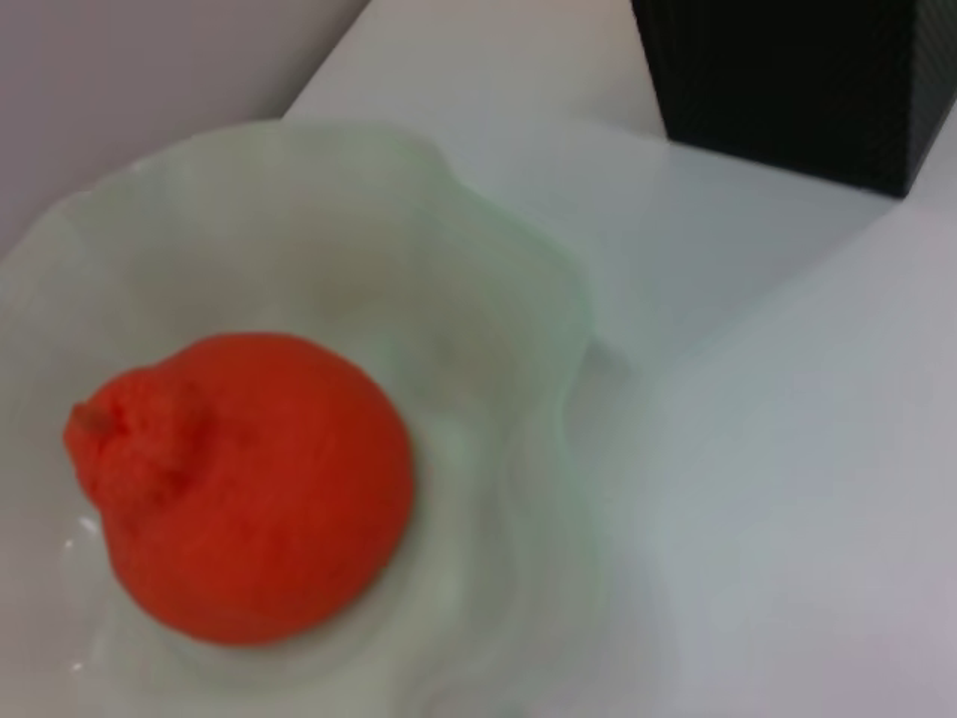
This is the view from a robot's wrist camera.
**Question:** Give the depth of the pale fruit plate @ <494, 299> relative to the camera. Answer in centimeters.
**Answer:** about 24.0 cm

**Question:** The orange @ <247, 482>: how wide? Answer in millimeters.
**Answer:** about 79 mm

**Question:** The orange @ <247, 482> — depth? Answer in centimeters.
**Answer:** about 21.3 cm

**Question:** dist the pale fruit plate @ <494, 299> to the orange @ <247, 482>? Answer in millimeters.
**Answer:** about 78 mm

